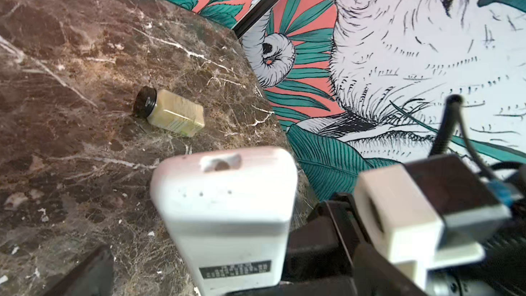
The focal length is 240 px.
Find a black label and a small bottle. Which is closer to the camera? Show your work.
Black label: pixel (254, 267), depth ≈ 12.3 cm
Small bottle: pixel (170, 112), depth ≈ 35.7 cm
Comparison: 12.3 < 35.7
Closer: black label
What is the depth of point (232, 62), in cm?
68.9
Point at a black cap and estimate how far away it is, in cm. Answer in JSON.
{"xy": [146, 100], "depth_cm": 33.8}
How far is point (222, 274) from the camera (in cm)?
12.6
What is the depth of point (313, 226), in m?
0.17
